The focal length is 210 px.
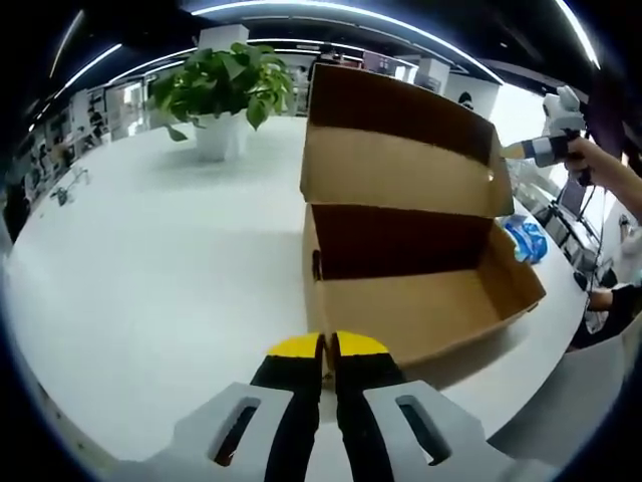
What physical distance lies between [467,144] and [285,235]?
0.311 meters

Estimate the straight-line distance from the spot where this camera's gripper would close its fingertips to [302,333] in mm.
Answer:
89

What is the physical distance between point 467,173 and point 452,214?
0.090 metres

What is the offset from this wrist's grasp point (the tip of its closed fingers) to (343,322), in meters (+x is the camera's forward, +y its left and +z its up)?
(0.084, -0.018, -0.036)

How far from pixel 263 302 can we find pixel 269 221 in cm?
14.1

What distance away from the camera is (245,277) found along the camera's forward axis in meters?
0.236

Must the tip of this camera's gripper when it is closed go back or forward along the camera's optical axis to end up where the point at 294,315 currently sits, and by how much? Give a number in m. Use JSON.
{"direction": "forward", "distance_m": 0.087}

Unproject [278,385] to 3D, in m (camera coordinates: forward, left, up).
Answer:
(0.063, 0.019, -0.054)

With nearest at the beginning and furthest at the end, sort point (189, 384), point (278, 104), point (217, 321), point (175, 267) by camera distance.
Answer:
point (189, 384)
point (217, 321)
point (175, 267)
point (278, 104)

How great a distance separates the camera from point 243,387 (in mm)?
57

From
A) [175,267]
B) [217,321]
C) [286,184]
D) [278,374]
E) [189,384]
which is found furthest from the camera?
[286,184]

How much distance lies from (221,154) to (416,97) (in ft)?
1.469

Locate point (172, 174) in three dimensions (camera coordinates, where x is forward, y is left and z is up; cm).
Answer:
(39.2, 38.0, 15.6)

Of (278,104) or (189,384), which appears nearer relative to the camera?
(189,384)

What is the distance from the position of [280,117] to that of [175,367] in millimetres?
995

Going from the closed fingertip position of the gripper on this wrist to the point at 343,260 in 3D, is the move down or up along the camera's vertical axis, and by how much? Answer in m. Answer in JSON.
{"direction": "up", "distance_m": 0.026}

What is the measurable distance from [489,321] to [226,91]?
59.9cm

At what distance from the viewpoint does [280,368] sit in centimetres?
7.4

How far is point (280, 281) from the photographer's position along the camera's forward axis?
241mm

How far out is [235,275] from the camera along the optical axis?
23.5 centimetres

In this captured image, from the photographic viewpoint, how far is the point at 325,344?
4.13 inches

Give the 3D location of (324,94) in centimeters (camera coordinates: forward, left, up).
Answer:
(20.1, 0.5, 16.4)

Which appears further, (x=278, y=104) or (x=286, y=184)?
(x=278, y=104)

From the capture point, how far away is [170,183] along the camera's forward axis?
0.364 meters

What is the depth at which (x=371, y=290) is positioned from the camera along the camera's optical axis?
0.234 metres

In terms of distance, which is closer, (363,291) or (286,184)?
(363,291)

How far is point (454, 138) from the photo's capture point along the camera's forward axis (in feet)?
0.796
